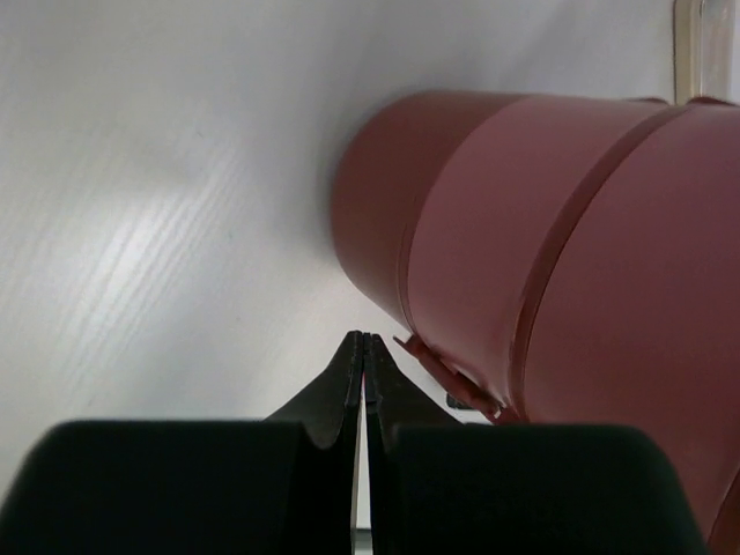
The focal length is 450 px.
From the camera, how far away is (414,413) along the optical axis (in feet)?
0.27

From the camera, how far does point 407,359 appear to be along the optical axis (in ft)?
1.22

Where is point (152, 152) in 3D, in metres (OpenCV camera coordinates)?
(-0.106, -0.063, 0.217)

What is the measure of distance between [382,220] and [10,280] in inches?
6.97

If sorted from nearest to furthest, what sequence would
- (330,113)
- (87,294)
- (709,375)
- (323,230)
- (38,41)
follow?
(709,375) → (38,41) → (87,294) → (330,113) → (323,230)

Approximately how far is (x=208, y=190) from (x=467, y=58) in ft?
0.61

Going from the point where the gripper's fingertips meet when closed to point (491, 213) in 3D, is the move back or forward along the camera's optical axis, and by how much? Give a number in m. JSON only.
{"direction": "forward", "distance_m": 0.022}

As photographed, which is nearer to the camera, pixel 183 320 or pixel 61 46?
pixel 61 46

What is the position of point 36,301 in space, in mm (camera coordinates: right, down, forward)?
(-162, 9, 216)

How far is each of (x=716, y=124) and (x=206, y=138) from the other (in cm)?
21.1

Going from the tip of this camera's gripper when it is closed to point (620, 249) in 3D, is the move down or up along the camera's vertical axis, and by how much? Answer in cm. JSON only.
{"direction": "up", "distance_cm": 2.9}

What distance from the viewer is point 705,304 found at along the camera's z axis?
0.11 m

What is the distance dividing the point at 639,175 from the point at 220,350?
23.9cm

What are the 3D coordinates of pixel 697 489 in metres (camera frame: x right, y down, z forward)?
(0.081, 0.052, 0.111)

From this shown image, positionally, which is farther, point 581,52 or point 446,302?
point 581,52

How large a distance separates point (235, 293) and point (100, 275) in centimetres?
7.1

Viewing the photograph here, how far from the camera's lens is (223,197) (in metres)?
0.24

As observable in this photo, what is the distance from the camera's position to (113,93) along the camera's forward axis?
200 mm

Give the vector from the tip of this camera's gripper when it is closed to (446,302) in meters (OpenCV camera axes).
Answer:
(0.033, -0.011, 0.037)

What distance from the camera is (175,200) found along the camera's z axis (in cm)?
23.1

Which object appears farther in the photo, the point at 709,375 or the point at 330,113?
the point at 330,113

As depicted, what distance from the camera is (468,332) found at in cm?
17.5

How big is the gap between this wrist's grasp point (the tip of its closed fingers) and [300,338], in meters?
0.17

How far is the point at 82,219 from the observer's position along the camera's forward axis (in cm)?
21.2

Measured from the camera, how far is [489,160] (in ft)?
0.59

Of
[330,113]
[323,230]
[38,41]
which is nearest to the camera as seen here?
[38,41]

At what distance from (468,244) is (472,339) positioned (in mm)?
37
